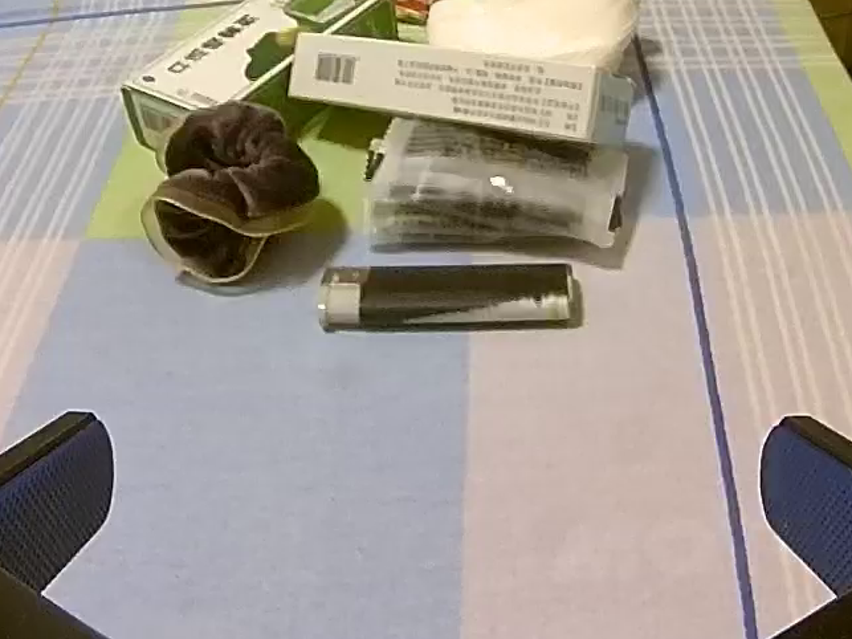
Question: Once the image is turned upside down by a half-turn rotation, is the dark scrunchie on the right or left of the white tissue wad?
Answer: right

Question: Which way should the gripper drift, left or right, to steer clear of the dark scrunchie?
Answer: right

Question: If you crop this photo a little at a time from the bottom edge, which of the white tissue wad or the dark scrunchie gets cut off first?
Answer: the dark scrunchie

